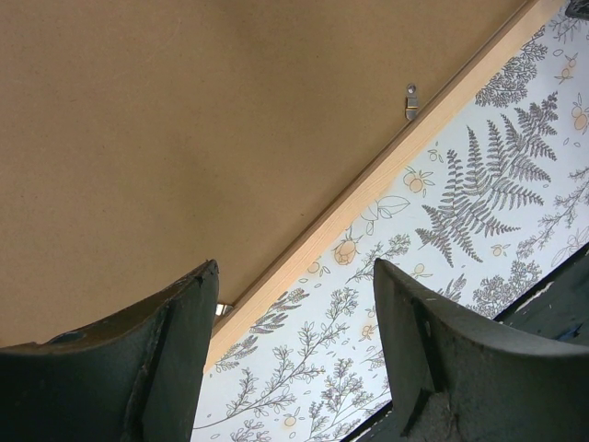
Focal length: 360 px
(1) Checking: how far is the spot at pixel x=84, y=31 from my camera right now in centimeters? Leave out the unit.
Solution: 19.7
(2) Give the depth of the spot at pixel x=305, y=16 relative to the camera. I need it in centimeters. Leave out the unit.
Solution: 22.1
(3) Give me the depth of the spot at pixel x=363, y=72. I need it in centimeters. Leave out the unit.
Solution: 23.4
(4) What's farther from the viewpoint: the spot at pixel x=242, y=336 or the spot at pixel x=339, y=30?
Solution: spot at pixel x=242, y=336
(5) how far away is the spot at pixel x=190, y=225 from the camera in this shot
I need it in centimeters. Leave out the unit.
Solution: 23.1
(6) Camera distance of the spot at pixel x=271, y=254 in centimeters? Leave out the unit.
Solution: 24.3
